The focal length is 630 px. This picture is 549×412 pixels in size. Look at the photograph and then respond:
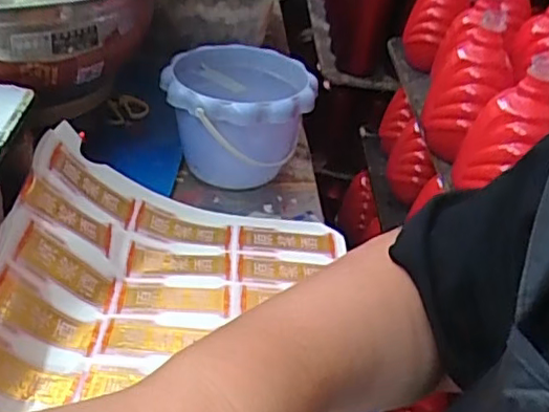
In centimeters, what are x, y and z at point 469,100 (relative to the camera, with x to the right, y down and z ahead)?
(21.8, -11.9, 72.3)

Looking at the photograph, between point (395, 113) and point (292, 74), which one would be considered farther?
point (395, 113)

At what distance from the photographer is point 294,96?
0.62 metres

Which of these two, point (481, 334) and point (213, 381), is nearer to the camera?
point (213, 381)

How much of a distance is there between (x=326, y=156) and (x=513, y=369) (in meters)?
1.14

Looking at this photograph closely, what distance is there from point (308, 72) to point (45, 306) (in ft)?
1.17

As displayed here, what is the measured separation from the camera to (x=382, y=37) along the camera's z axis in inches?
50.91

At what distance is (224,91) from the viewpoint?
0.70m

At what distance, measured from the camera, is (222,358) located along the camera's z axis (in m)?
0.26

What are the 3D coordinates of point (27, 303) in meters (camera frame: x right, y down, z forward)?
(-0.183, 0.072, 0.459)

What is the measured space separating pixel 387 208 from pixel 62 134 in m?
0.61

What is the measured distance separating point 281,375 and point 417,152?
772 mm

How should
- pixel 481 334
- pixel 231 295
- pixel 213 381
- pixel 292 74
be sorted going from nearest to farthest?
1. pixel 213 381
2. pixel 481 334
3. pixel 231 295
4. pixel 292 74

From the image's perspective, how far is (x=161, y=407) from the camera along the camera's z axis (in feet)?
0.77

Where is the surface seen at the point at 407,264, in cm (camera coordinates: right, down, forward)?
(7.3, 3.2, 35.3)

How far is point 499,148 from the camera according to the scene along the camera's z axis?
608mm

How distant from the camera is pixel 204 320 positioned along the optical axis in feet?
1.68

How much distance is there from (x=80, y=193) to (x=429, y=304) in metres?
0.33

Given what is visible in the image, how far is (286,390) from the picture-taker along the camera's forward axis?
256 mm

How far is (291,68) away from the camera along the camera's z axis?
0.71 m

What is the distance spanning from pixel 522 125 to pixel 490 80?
0.15 m

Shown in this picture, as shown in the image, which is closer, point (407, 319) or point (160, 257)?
point (407, 319)

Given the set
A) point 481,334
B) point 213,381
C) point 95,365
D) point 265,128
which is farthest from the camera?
point 265,128
